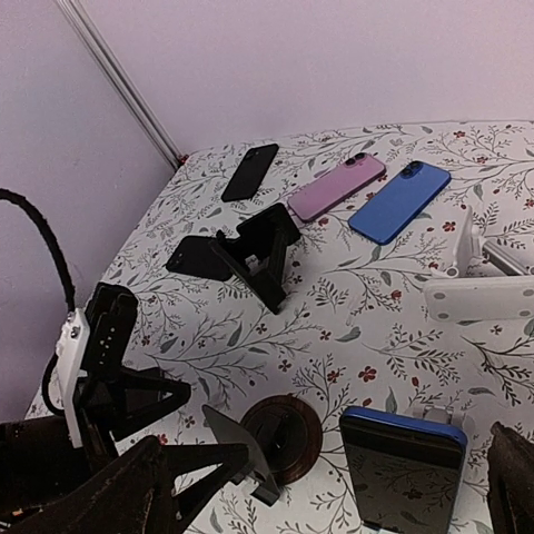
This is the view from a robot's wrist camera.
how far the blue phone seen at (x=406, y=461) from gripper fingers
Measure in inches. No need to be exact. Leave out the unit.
5
